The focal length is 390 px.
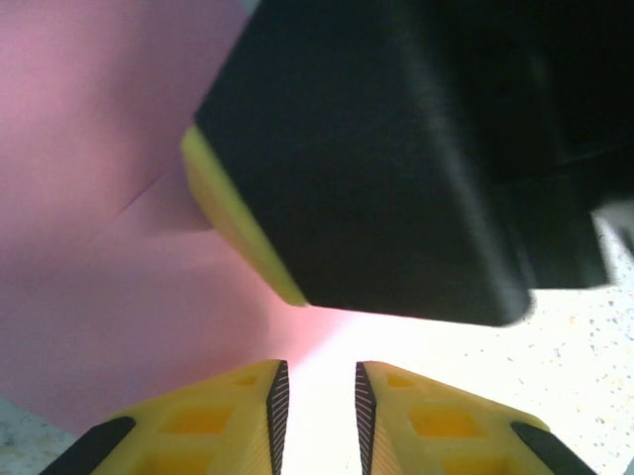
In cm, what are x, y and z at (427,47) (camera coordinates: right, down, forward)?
(1.2, -2.0, 4.1)

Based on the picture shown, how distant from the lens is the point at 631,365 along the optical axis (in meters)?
0.204

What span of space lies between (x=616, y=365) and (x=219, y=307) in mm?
210

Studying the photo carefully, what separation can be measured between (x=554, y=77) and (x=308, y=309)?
0.274 feet

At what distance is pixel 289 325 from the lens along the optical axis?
0.357 feet

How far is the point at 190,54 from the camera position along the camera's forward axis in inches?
3.59

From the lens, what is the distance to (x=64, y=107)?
8.0cm

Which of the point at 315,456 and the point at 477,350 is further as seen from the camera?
the point at 477,350

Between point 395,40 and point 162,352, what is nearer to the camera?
point 395,40

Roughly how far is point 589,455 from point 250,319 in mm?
198

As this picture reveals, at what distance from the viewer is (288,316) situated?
0.356 feet

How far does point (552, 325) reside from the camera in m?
0.168

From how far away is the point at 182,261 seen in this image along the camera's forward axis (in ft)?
0.308

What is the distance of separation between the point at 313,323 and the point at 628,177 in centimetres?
8.3

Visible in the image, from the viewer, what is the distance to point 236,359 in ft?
0.335

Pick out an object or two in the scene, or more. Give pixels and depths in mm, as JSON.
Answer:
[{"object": "paper", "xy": [89, 198], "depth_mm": 84}]

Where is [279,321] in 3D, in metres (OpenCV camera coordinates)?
(-0.010, 0.023, 0.107)

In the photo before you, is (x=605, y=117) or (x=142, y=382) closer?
(x=605, y=117)
